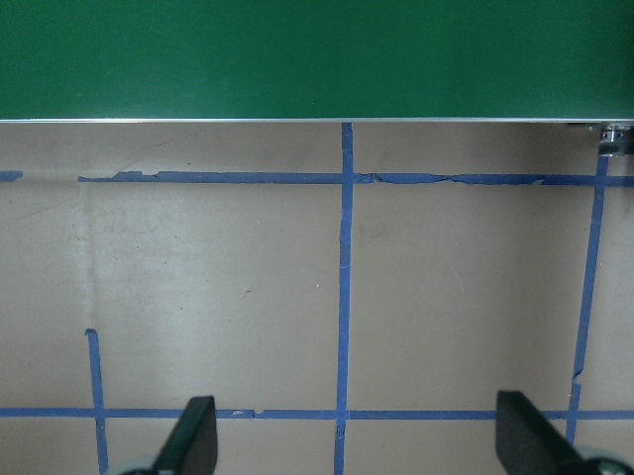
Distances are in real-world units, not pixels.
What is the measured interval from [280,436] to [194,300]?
0.167 meters

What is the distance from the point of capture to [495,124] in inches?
16.44

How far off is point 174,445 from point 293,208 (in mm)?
325

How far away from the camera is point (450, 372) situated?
0.459 metres

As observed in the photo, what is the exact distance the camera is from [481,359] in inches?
17.99

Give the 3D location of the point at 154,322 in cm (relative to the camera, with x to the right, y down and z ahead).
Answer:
(-16.5, 8.6, 44.8)

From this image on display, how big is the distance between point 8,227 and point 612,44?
0.540 metres

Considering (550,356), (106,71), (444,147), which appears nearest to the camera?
(106,71)

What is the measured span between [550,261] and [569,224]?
40 mm

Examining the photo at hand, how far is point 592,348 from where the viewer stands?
1.496 ft

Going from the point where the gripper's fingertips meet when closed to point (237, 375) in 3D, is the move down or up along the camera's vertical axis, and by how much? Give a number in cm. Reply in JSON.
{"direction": "down", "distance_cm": 8.1}

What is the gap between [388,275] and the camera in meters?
0.442

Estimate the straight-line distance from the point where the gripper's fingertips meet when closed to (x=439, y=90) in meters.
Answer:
0.261

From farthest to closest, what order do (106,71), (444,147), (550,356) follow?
(550,356), (444,147), (106,71)

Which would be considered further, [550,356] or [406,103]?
[550,356]

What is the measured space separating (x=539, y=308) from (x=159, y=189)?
1.253 feet

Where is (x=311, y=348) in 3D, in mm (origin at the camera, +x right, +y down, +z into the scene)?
(-11, 113, 454)

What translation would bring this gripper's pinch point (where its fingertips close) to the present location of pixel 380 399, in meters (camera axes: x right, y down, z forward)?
(0.048, 0.107, 0.304)

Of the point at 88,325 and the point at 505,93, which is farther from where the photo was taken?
the point at 88,325

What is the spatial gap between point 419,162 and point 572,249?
17.1 centimetres

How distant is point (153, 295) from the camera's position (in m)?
0.443

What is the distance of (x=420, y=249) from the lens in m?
0.438

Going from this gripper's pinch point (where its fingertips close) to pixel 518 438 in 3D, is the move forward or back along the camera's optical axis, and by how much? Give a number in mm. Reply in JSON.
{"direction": "back", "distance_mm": 31}

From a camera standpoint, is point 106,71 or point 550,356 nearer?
point 106,71

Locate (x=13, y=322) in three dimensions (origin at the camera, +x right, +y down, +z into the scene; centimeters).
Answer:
(-30.3, 8.6, 44.7)

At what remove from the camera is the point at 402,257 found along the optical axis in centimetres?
43.9

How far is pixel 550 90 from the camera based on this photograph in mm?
345
